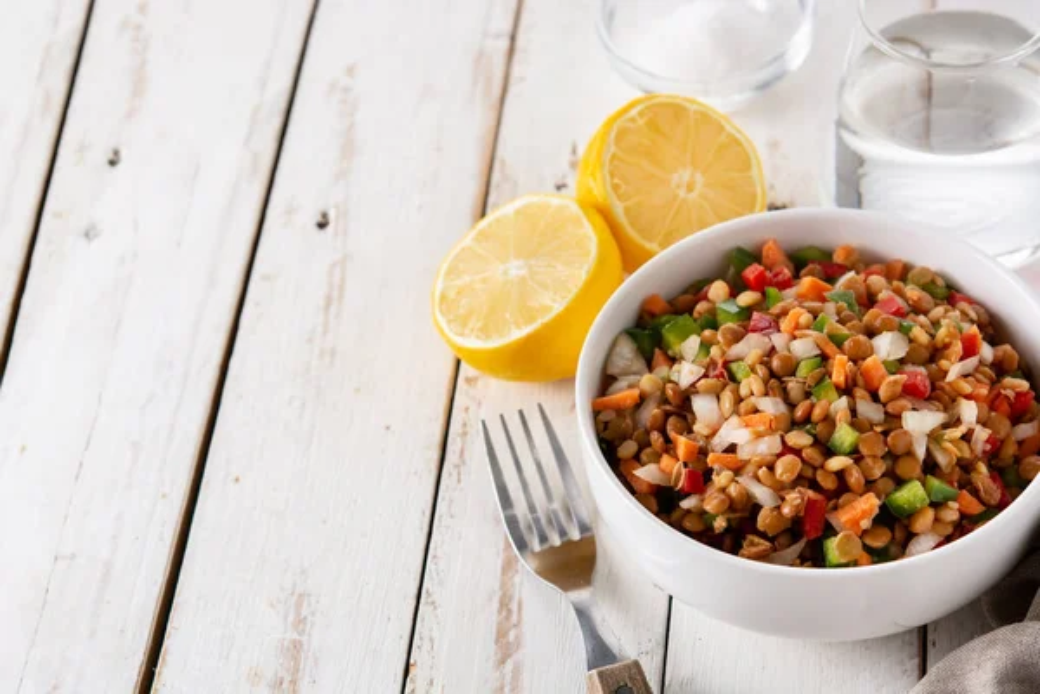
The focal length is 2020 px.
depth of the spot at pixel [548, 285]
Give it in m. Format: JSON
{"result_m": 0.621}
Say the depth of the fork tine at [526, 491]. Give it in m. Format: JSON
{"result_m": 0.603}
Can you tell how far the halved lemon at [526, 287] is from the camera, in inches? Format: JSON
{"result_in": 24.5}
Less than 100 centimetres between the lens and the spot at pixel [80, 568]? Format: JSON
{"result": true}
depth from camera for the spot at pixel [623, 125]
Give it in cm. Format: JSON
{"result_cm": 63.8}
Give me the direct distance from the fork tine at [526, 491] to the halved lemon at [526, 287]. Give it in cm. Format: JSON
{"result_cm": 6.5}
